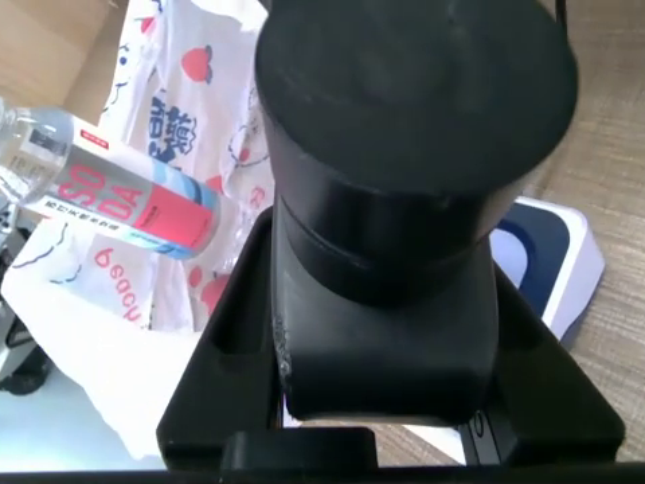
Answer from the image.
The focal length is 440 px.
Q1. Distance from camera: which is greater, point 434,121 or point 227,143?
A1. point 227,143

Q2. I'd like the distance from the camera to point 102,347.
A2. 0.302 m

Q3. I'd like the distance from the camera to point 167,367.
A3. 0.253 m

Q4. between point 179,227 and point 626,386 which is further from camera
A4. point 179,227

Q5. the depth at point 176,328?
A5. 0.330 m

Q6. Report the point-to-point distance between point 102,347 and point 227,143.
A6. 0.181 m

